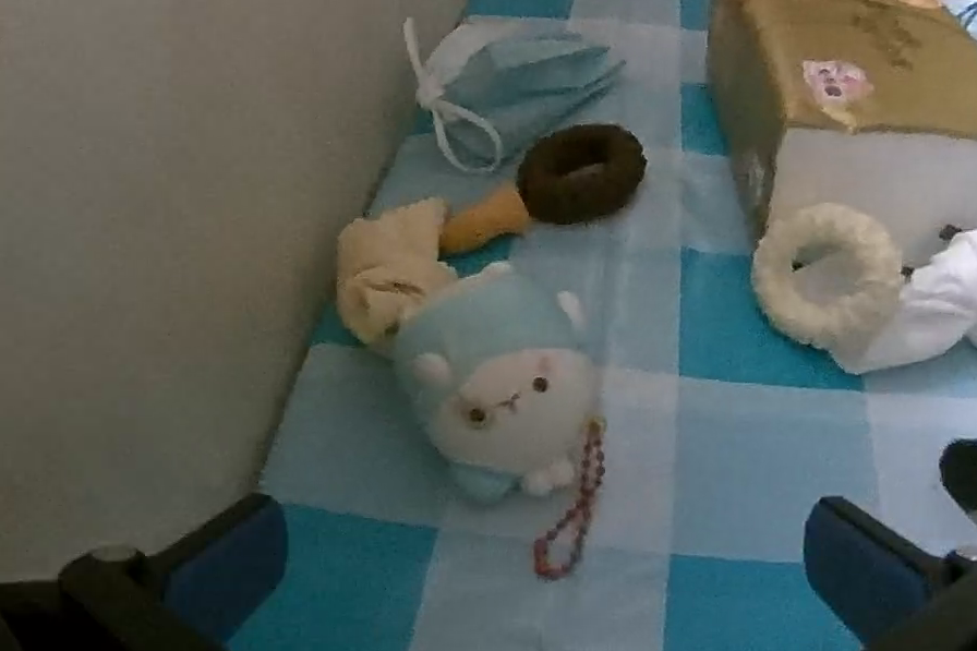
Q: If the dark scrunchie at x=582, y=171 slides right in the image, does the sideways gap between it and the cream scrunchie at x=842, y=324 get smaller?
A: Yes
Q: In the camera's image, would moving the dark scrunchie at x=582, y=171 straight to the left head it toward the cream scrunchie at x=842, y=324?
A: No
